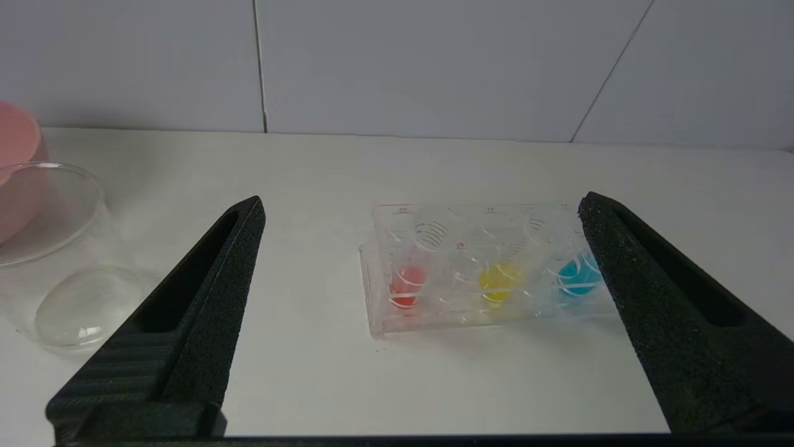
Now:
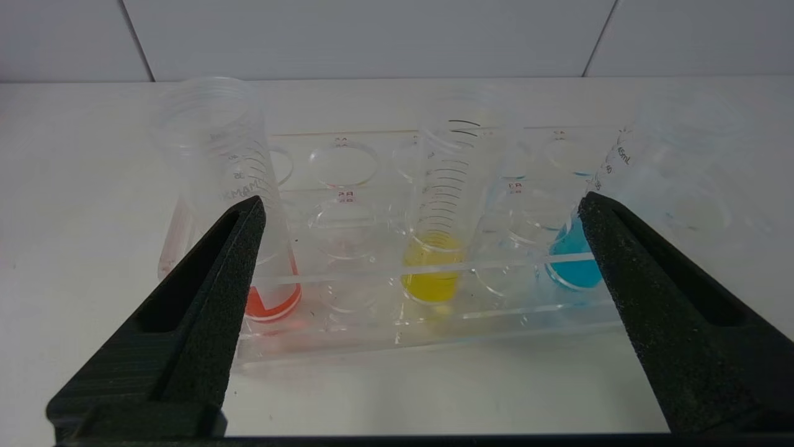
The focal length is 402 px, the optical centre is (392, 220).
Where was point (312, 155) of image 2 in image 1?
[395, 197]
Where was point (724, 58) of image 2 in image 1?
[671, 135]
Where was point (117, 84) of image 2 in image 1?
[242, 133]
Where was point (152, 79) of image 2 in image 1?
[266, 130]
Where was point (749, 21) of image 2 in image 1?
[687, 113]
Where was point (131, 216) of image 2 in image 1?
[286, 237]
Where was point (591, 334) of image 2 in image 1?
[580, 323]
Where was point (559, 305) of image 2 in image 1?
[562, 306]
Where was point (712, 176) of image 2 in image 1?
[657, 223]
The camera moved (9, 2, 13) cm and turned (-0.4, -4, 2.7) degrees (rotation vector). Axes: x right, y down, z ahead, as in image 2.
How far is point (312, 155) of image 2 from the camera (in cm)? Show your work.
In image 1: (395, 197)
Lens distortion: small
With the camera's turn undone = (395, 197) rotated by (0.4, 4, -2.7) degrees = (422, 193)
Parallax in x = 422 - 312 = 110 px
Pixels from centre = 422 - 392 = 30 px
Depth = (focal length * move right - pixels from centre * move ahead) / parallax = (402 * 9 - 30 * 13) / 110 = (3618 - 390) / 110 = 3228 / 110 = 29.3 cm
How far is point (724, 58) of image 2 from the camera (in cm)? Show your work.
In image 1: (671, 135)
Lens distortion: small
With the camera's turn undone = (671, 135) rotated by (0.4, 4, -2.7) degrees = (711, 113)
Parallax in y = 113 - 58 = 55 px
Pixels from centre = 113 - 220 = -107 px
Depth = (focal length * move down - pixels from centre * move ahead) / parallax = (402 * 2 - (-107) * 13) / 55 = (804 - (-1391)) / 55 = 2195 / 55 = 39.9 cm
